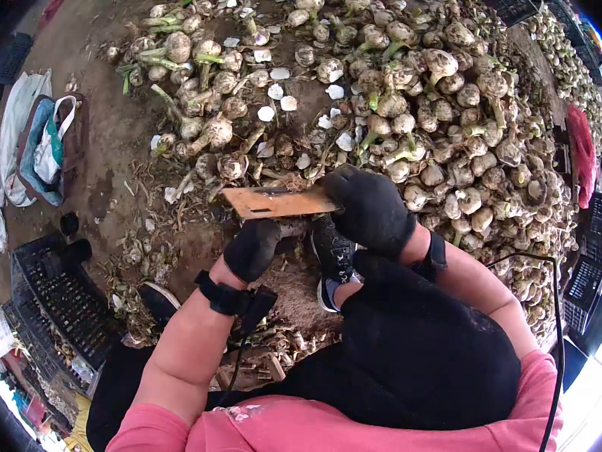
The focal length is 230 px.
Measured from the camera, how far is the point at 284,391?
33.6 centimetres

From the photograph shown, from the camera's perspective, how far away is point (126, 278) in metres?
0.47

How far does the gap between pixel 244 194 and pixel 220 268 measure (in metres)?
0.10

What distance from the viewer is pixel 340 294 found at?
0.42m

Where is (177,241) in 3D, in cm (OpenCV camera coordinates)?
(-29.1, 3.5, 49.1)

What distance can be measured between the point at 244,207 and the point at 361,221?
0.427 feet

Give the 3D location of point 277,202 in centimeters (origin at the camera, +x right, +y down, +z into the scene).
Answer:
(-2.3, -2.3, 22.5)

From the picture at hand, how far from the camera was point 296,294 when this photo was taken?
1.727ft

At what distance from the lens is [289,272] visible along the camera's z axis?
0.51 metres

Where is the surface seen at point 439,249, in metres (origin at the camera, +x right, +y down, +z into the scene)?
(0.166, 0.027, 0.241)

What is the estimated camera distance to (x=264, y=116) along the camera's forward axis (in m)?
0.43

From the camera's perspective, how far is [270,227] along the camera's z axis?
26.1 cm

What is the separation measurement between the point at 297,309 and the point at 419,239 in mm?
369

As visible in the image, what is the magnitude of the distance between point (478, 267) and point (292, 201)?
251 millimetres

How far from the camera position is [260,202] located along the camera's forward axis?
0.22 meters

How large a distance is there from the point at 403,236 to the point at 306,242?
28.0 cm

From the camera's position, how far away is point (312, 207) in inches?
9.43
